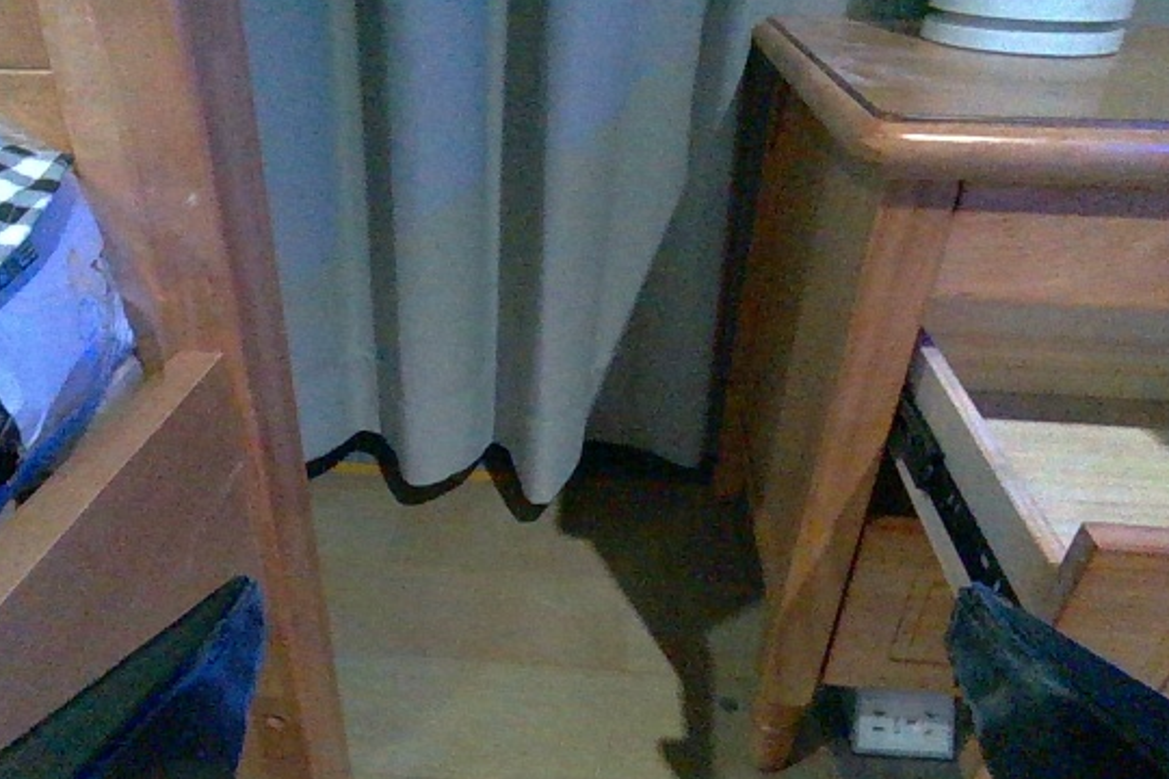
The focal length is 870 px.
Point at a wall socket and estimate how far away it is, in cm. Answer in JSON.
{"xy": [903, 723], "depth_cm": 68.5}
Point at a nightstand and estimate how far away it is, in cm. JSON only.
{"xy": [851, 336], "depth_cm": 46.2}
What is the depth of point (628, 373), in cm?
94.0
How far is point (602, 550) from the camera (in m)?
0.893
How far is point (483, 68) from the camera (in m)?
0.710
